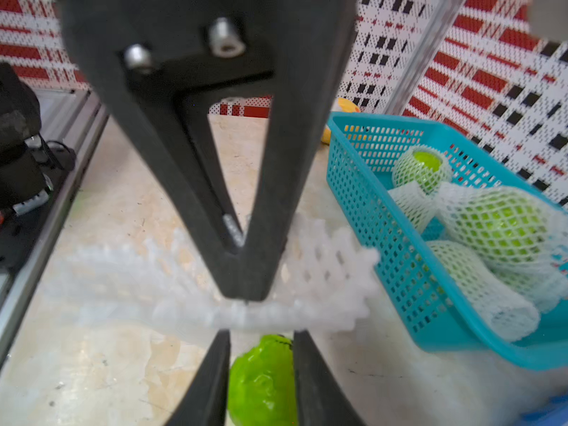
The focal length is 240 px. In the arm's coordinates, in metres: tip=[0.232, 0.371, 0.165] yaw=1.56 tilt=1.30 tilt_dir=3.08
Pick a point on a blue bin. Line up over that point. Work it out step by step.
Blue bin: pixel (442, 321)
Spot straight below the gripper: (223, 419)
Gap right in the picture ≈ 0.188 m
Gap up in the picture ≈ 0.062 m
Picture right, in the arm's axes = (cos(yaw), sin(yaw)) = (cos(1.56), sin(1.56)) = (0.011, 1.000)
Picture up, in the arm's axes = (-sin(yaw), cos(yaw)) = (-1.000, 0.011)
Move = gap right × picture right + gap up × picture up = 0.188 × (0.011, 1.000) + 0.062 × (-1.000, 0.011) = (-0.060, 0.189) m
New position = tip + move = (0.232, 0.371) + (-0.060, 0.189) = (0.172, 0.560) m
Distance to move = √((-0.060)² + 0.189²) = 0.198 m
Already lined up (within 0.02 m)? 0.198 ≥ 0.02, so no
